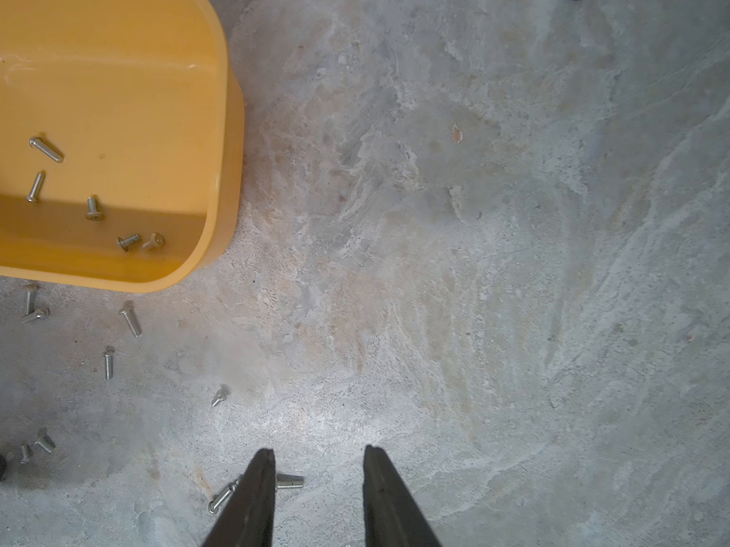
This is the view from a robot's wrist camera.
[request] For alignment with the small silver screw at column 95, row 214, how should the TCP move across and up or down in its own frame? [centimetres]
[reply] To line the gripper up with the small silver screw at column 95, row 214 in its own frame, it should move 18 centimetres left and 2 centimetres up.
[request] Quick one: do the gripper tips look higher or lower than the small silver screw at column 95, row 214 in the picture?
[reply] In the picture, the gripper tips appear lower than the small silver screw at column 95, row 214.
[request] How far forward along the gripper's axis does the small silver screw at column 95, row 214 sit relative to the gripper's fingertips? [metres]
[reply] Roughly 0.18 metres.
